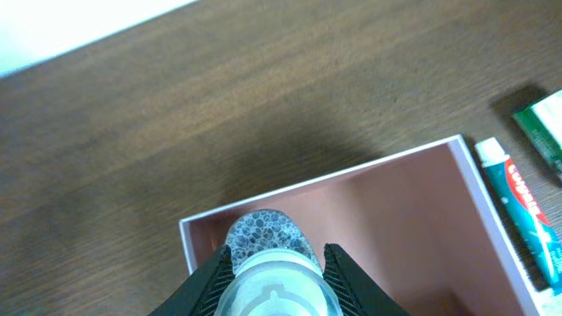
- Checking alignment with the toothpaste tube at column 533, row 225: does the arm go left or right?
- Right.
- Would a 90 mm advance of the TCP along its approach vector fall short of the toothpaste tube at column 533, row 225?
- Yes.
